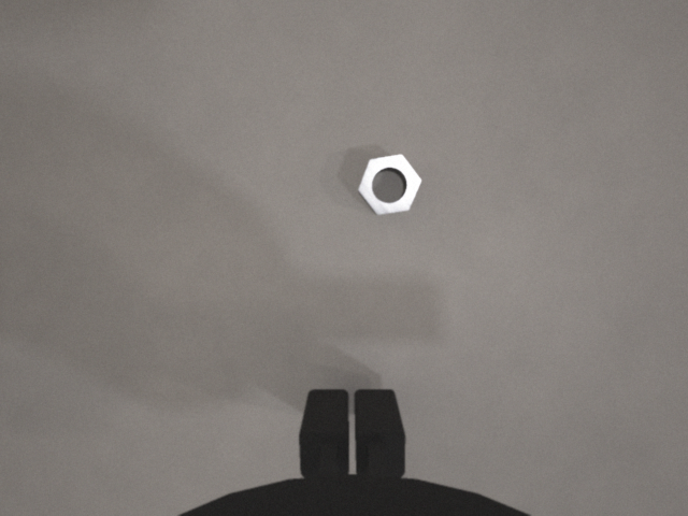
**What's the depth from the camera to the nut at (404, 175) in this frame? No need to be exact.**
7 cm

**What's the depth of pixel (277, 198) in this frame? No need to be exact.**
8 cm

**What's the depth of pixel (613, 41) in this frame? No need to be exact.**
7 cm

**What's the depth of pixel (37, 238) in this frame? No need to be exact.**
9 cm

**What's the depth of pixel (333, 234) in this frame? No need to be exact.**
8 cm

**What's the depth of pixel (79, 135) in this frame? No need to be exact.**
8 cm

